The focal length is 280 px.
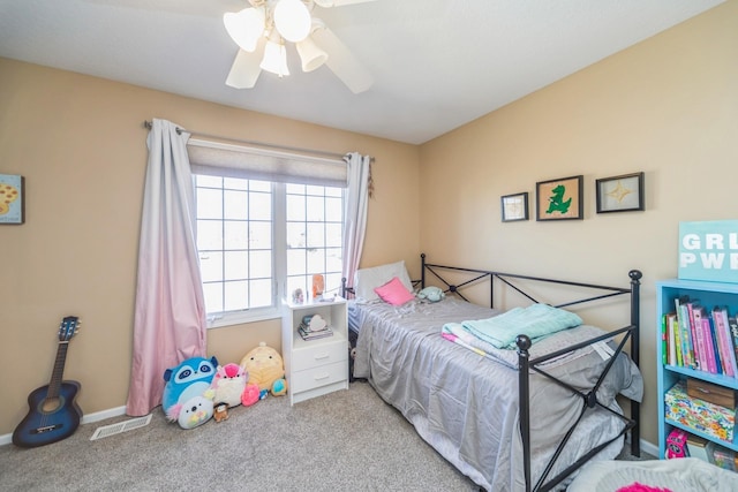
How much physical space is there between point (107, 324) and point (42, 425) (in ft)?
2.11

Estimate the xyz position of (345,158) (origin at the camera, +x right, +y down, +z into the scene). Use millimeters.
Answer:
(-247, -916, 2881)

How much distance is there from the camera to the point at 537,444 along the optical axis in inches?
48.7

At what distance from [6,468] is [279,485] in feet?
5.19

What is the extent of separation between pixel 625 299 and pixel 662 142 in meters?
0.94

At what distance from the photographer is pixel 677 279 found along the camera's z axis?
1.40 meters

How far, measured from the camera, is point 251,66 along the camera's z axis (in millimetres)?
1373

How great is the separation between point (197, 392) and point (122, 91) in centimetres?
228

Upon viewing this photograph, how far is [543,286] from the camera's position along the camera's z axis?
2.14 metres

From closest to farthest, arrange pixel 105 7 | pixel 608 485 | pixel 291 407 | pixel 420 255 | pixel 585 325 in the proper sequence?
1. pixel 608 485
2. pixel 105 7
3. pixel 585 325
4. pixel 291 407
5. pixel 420 255

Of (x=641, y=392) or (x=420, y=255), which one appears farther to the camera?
(x=420, y=255)

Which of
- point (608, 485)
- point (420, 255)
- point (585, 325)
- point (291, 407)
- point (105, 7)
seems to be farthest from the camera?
point (420, 255)

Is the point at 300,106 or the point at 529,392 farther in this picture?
the point at 300,106

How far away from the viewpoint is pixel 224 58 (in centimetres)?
176

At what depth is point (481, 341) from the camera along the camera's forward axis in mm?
1559

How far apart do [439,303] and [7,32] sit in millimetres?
3398

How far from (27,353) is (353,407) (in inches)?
86.9

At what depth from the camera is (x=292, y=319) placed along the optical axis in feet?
7.30

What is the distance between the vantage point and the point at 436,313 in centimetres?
231

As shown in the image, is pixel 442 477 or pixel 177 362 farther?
pixel 177 362

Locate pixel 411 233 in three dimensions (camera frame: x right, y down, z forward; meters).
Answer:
(0.51, -0.16, 3.37)

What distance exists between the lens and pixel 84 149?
194cm

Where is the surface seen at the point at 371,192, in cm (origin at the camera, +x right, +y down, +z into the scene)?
(3, -59, 309)
